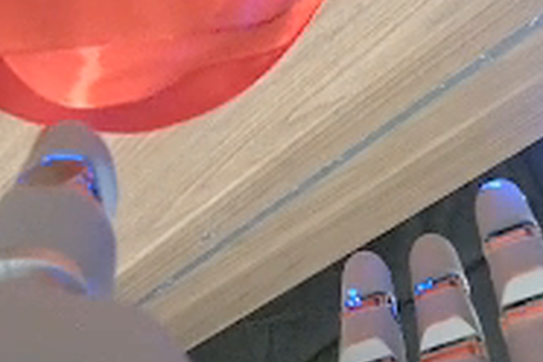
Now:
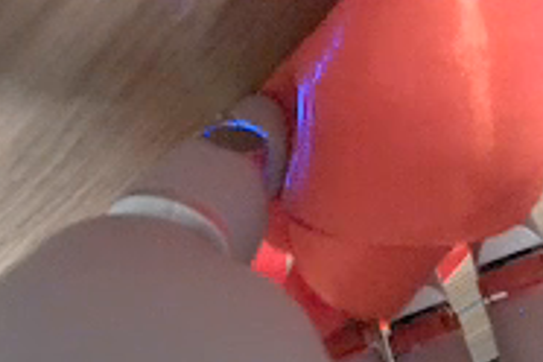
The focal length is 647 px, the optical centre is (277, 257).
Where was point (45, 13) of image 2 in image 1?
out of view
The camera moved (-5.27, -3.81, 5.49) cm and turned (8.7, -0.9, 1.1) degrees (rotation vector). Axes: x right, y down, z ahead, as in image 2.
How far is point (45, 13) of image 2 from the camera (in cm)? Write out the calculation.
Same point in image 1: out of view, so can't triangulate
Depth by eye: about 10.8 cm
